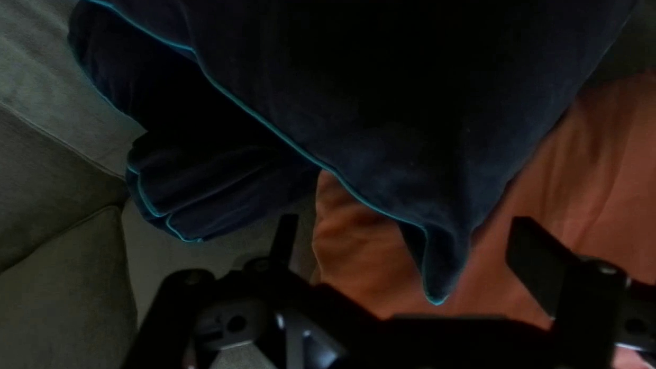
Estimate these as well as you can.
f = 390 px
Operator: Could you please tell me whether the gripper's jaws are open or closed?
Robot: The gripper's jaws are open.
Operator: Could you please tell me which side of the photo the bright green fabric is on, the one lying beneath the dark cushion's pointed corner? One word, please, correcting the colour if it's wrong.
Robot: Orange
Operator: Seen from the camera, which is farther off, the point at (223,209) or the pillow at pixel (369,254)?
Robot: the point at (223,209)
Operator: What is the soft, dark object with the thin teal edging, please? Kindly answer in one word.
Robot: Cushion
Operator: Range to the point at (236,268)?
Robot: about 21.3 inches
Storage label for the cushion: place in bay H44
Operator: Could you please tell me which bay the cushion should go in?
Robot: The cushion should go in bay H44.
